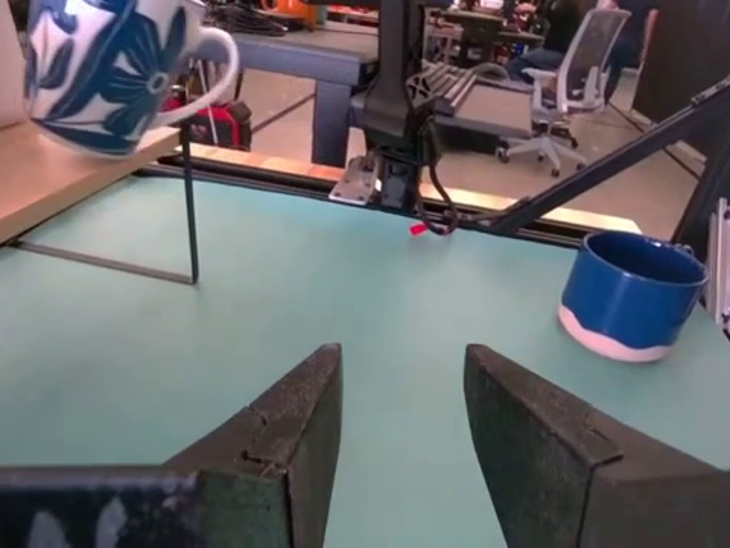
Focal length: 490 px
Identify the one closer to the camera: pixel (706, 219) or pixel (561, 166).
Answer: pixel (706, 219)
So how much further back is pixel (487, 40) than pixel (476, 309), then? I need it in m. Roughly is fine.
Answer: approx. 3.3 m
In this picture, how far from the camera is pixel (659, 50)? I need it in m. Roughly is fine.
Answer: approx. 3.8 m
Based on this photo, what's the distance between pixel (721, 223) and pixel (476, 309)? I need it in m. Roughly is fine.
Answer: approx. 0.3 m
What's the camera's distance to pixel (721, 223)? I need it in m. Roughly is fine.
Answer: approx. 0.5 m
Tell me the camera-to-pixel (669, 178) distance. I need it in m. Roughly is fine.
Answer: approx. 3.6 m
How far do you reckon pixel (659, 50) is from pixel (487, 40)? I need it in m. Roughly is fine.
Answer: approx. 1.3 m
